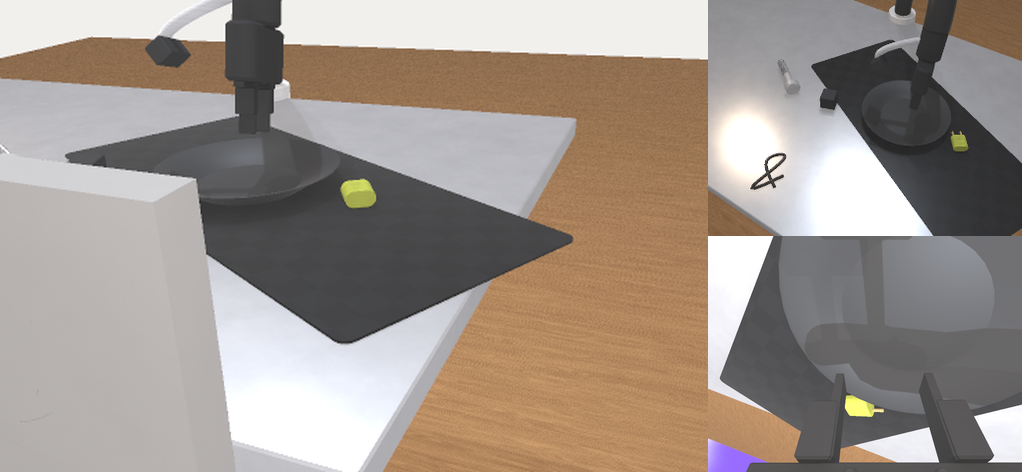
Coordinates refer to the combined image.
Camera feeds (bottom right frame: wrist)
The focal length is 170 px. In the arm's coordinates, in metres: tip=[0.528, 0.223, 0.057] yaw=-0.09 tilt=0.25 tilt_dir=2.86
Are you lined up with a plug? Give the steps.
Plug: pixel (859, 407)
Where the gripper would land: (894, 332)
Offset right in the picture ~ -0.033 m
Offset up in the picture ~ -0.108 m
Picture right, in the arm's axes = (cos(yaw), sin(yaw)) = (cos(-0.09), sin(-0.09)) = (0.996, -0.090)
Picture up, in the arm's axes = (-sin(yaw), cos(yaw)) = (0.090, 0.996)
Move = offset right * picture right + offset up * picture up = -0.033 * (0.996, -0.090) + (-0.108) * (0.090, 0.996) = (-0.043, -0.105) m
Goal = tip + move = (0.528, 0.223) + (-0.043, -0.105) = (0.485, 0.118) m
Distance to move = sqrt((-0.043)**2 + (-0.105)**2) = 0.113 m
Lined up (within 0.02 m)? 0.113 >= 0.02, so no
